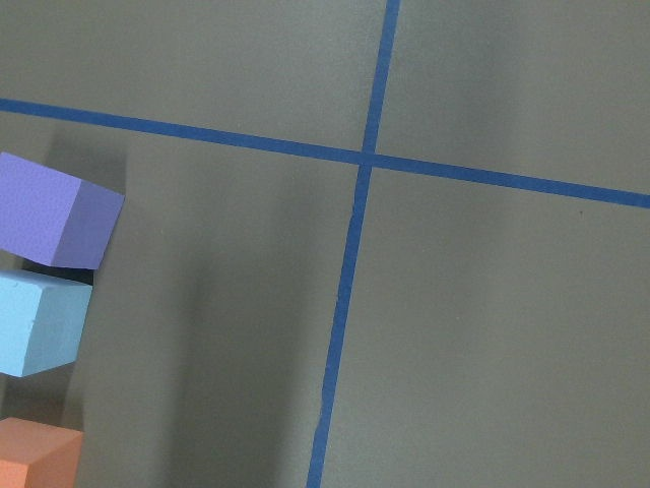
How much distance lies between the spot at (446, 284) and the spot at (320, 141), point to point (centimeters)? Answer in a sentence. -> They're about 14.4 cm apart.
Depth reading at the spot at (597, 419) (centimeters)? Tell me briefly. -> Looks like 33.9 cm.
I'd like the distance from the camera to the spot at (272, 371). Answer in centimeters. Answer in a sentence. -> The camera is 35.1 cm from the spot at (272, 371).
At what distance from the camera does the spot at (639, 423) appear (centimeters)? Answer in a sentence. -> It's roughly 33.7 cm from the lens.
If I drew a straight line from the spot at (272, 371) to the spot at (597, 419), how long would it be (centimeters)? Answer in a sentence. -> They're about 23.9 cm apart.
I want to know how far the spot at (131, 43) is from the camera. Answer in centimeters. Answer in a sentence. -> That's 37.3 cm.
Is the spot at (446, 284) nearer than 16 cm to the camera or not? True or false? -> false
